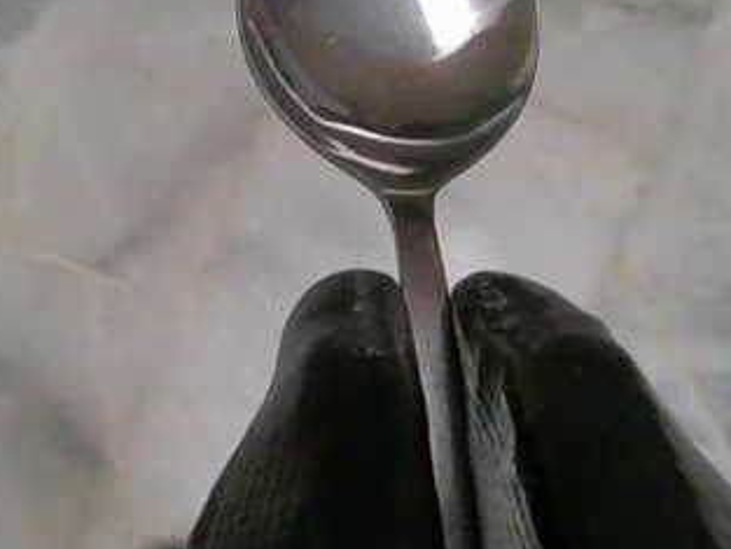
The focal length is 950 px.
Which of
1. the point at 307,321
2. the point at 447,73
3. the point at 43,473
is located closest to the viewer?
the point at 307,321

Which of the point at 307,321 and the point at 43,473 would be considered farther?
the point at 43,473

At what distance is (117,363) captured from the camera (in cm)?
66.6

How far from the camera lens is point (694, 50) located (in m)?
0.742

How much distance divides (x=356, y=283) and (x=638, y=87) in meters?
0.693

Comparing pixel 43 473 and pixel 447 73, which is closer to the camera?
pixel 447 73

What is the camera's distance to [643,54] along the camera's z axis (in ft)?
2.423

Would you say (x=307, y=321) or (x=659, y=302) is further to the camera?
(x=659, y=302)

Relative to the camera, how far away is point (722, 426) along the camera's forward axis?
68.5 centimetres

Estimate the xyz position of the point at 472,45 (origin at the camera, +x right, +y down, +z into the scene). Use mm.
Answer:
(13, -28, 117)

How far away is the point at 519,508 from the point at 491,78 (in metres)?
0.066

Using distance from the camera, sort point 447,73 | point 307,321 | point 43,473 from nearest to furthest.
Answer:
point 307,321, point 447,73, point 43,473

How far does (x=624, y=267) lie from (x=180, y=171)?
1.097ft

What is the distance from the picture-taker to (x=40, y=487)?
2.118 ft

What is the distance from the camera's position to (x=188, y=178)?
696 mm

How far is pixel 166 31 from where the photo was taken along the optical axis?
721mm

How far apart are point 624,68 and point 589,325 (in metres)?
0.699

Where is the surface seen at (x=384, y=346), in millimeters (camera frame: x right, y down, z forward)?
(1, 6, 74)

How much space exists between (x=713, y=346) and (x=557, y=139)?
0.187m

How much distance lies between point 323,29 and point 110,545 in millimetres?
595

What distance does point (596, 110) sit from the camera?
0.726 meters

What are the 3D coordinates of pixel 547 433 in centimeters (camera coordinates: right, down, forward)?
(1.2, 1.1, 6.7)

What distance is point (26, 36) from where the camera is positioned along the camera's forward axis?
0.717 metres
